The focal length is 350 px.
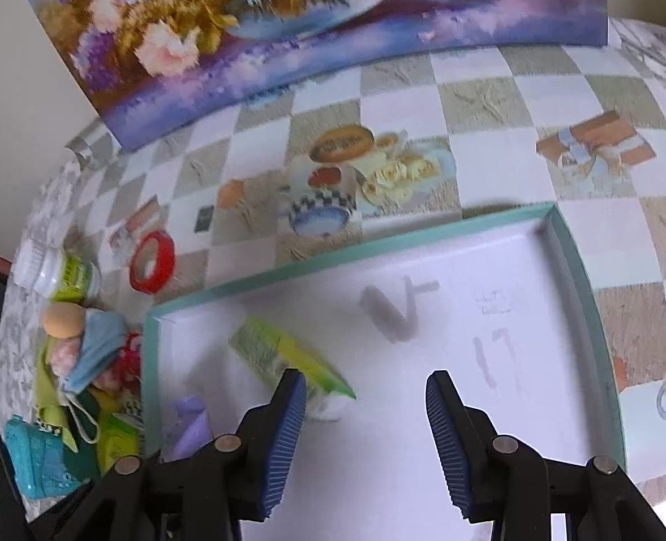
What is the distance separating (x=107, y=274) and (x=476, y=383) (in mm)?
378

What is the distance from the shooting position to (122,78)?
31.2 cm

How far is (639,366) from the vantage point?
0.136 metres

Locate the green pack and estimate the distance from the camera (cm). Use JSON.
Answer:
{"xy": [288, 351], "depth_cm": 16.9}

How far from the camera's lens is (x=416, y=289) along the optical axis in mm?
201

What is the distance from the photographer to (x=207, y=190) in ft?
1.002

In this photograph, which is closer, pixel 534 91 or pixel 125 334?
pixel 534 91

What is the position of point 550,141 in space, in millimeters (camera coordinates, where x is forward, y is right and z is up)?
(199, 151, 94)

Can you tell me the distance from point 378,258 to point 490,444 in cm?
14.4

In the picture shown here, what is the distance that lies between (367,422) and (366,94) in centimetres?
25.5

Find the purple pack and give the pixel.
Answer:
(188, 423)

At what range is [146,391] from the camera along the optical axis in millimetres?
221

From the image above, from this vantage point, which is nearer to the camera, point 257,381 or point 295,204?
point 257,381

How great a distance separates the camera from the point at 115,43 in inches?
10.70

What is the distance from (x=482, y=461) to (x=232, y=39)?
372mm

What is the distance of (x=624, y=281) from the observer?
6.11 inches

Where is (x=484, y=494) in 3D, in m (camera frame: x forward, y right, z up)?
(0.057, 0.031, -0.047)

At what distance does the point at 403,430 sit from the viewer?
17.6cm

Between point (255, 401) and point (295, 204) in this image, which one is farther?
point (295, 204)
